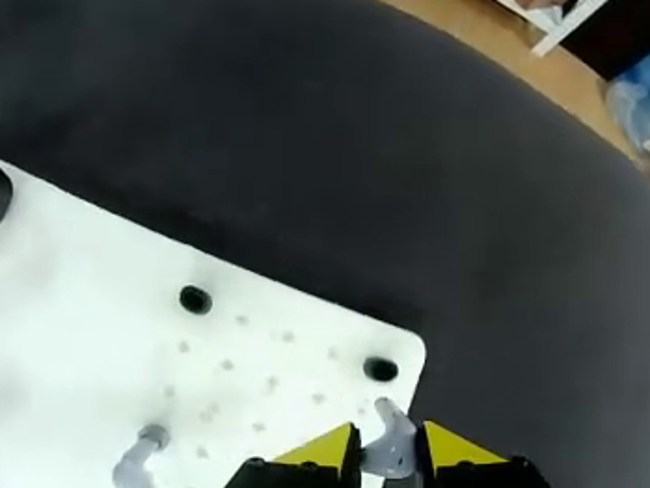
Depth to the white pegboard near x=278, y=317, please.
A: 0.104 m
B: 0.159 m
B
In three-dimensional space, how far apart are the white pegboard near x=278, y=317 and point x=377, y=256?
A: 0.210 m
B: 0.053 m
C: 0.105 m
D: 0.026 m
B
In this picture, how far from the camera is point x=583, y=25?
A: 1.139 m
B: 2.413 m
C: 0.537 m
A
